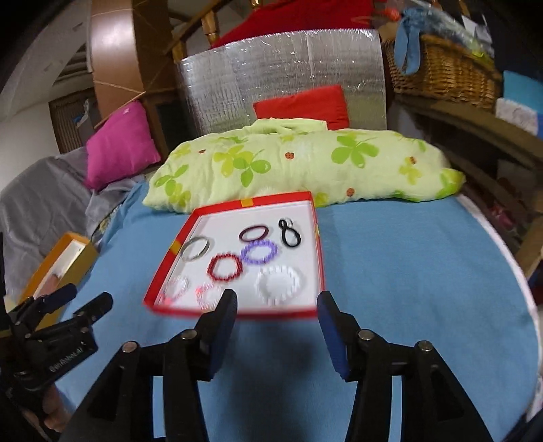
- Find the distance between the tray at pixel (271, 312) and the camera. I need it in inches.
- 9.2 in
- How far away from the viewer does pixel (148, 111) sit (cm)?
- 69.9 cm
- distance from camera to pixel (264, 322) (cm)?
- 24.9 cm
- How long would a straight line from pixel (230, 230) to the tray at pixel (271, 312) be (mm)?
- 222 mm
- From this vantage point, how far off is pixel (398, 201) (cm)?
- 40.3 cm
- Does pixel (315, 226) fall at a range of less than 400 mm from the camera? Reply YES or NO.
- YES
